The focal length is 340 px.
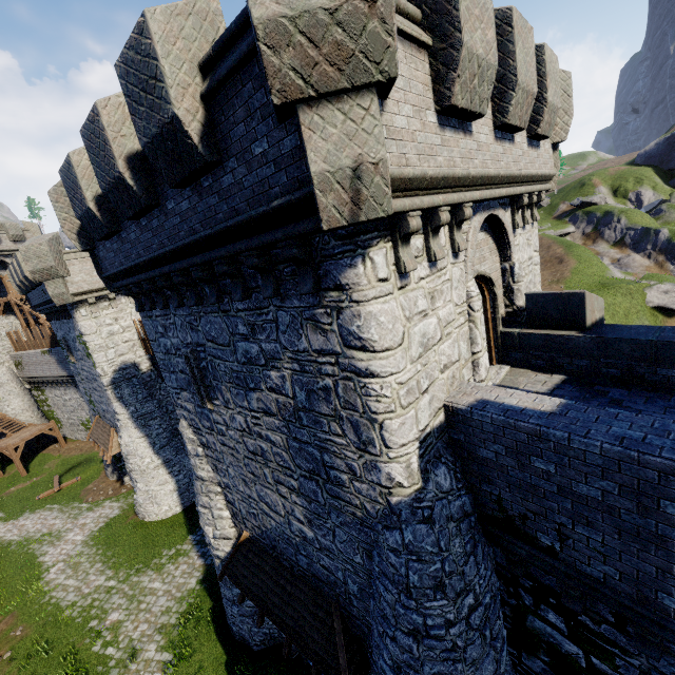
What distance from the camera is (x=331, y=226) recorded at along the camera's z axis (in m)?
4.11

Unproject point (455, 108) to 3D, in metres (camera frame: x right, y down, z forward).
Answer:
(1.72, -3.35, 4.93)

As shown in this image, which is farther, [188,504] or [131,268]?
[188,504]

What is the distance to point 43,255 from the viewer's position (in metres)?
16.6

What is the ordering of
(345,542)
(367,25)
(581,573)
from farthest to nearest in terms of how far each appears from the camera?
(345,542) → (581,573) → (367,25)

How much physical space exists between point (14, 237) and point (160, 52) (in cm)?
4595

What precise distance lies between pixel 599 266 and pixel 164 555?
159 ft

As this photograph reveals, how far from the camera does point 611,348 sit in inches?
293

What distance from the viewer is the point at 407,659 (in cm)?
638

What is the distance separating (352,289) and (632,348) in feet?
21.3

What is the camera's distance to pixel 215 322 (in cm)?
790

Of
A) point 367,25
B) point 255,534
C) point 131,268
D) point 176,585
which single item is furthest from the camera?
point 176,585

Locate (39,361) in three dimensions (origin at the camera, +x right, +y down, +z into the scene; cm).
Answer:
(-2839, 226, 3216)

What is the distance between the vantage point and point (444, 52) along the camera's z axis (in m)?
4.64

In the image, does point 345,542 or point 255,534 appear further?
point 255,534

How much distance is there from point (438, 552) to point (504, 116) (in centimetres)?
809

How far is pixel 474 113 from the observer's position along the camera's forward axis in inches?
213

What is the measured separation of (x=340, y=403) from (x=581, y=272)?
42.2 m

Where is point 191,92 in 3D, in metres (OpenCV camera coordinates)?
(-2.01, -3.37, 4.64)

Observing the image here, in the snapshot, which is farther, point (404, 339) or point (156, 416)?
point (156, 416)

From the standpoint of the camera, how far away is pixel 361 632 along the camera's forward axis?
27.5 feet

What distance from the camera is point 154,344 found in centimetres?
1126

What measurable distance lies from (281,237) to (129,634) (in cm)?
1887
